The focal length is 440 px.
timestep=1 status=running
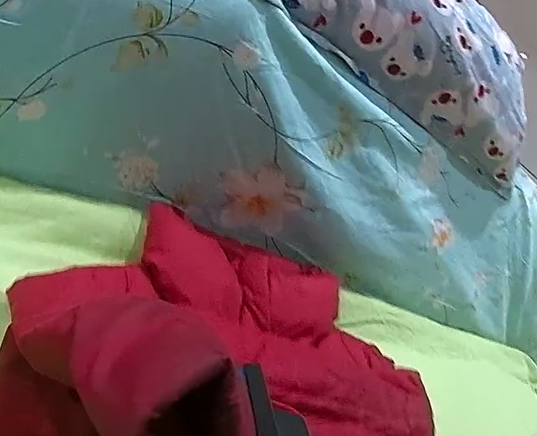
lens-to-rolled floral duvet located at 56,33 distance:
37.9 cm.
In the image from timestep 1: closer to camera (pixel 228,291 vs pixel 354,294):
Pixel 228,291.
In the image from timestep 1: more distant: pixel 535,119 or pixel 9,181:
Pixel 535,119.
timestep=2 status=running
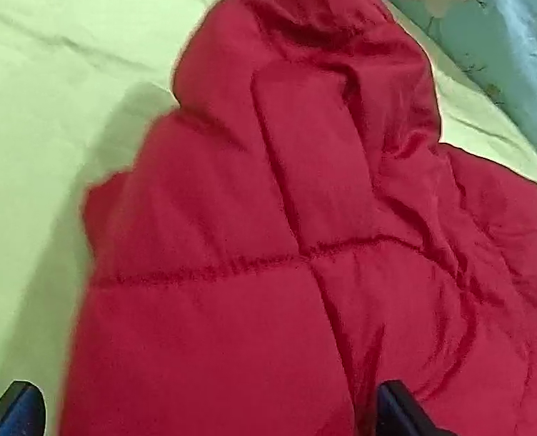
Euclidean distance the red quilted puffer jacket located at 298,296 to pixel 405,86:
10.8 cm.
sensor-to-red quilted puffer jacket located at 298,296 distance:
12.0 cm.
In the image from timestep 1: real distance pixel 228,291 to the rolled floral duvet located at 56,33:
32.7 cm.
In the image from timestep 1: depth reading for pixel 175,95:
44.9 cm.
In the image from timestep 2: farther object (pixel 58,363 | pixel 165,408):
Pixel 58,363.
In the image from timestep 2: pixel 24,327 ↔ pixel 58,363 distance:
1.9 cm.
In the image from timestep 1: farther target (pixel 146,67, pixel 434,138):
Pixel 434,138.
